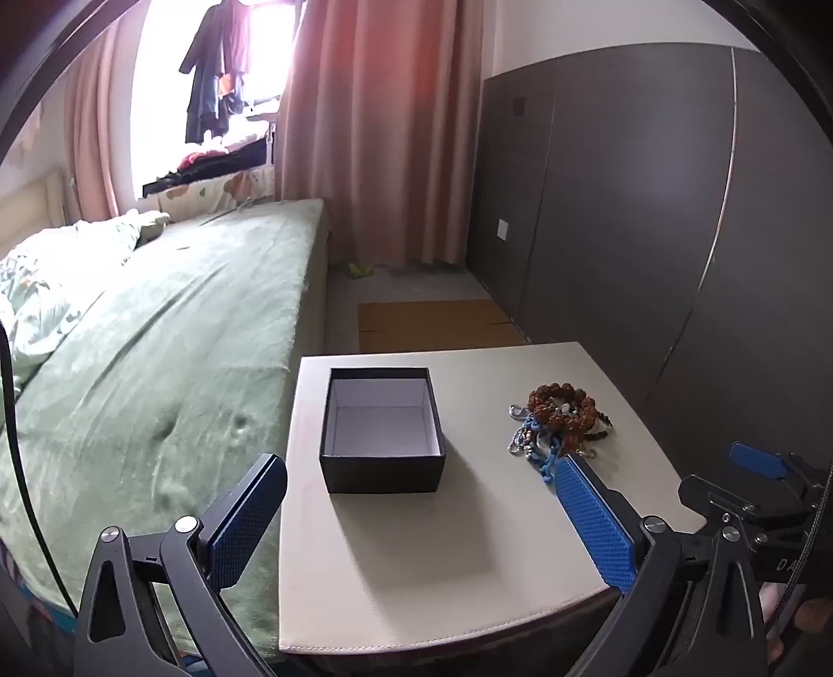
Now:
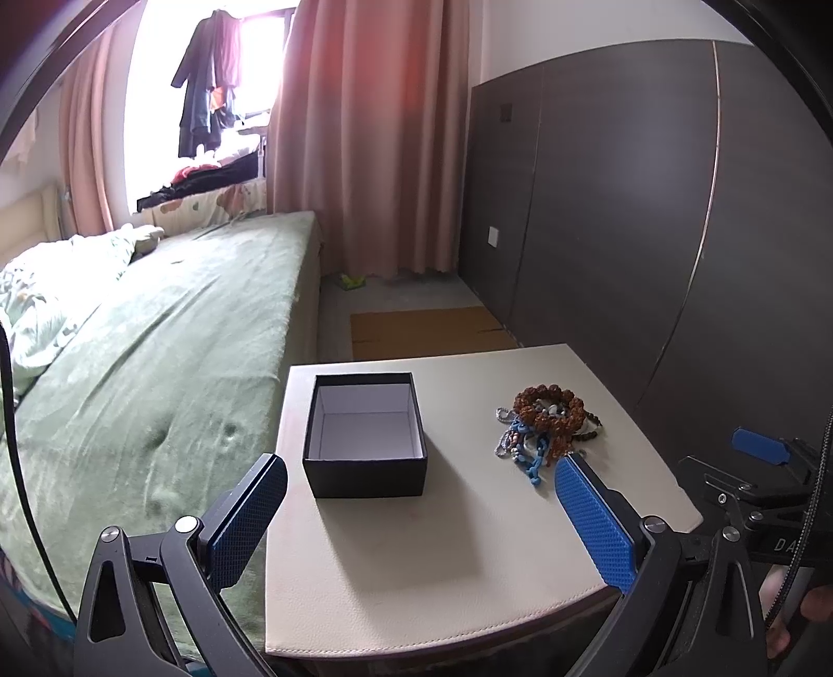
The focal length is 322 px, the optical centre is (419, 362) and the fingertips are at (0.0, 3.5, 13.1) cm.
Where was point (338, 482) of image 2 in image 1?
[354, 478]
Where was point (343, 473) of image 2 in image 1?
[360, 469]
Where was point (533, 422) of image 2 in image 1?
[547, 420]
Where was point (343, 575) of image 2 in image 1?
[358, 571]
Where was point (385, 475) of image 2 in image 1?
[401, 472]
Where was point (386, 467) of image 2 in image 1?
[403, 464]
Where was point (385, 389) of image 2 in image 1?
[400, 383]
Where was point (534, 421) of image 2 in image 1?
[548, 420]
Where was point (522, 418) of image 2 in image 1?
[535, 416]
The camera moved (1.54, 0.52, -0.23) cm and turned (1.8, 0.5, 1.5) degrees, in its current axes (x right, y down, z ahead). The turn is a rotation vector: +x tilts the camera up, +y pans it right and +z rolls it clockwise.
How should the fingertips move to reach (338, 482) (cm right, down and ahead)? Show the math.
Same point in image 1: (354, 478)
Lens distortion: too large to triangulate
Depth ≈ 25.7 cm
Right of the camera ≈ -6.9 cm
Down from the camera ≈ 10.3 cm
Offset = (right, down, depth) − fingertips = (-6.9, 10.3, 25.7) − (0.0, 3.5, 13.1) = (-6.9, 6.8, 12.6) cm
Between the fingers? no
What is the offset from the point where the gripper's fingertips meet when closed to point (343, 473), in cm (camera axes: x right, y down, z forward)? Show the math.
Same point in image 1: (360, 469)
Lens distortion: too large to triangulate
Depth ≈ 25.0 cm
Right of the camera ≈ -6.3 cm
Down from the camera ≈ 9.2 cm
Offset = (right, down, depth) − fingertips = (-6.3, 9.2, 25.0) − (0.0, 3.5, 13.1) = (-6.3, 5.7, 11.9) cm
Between the fingers? no
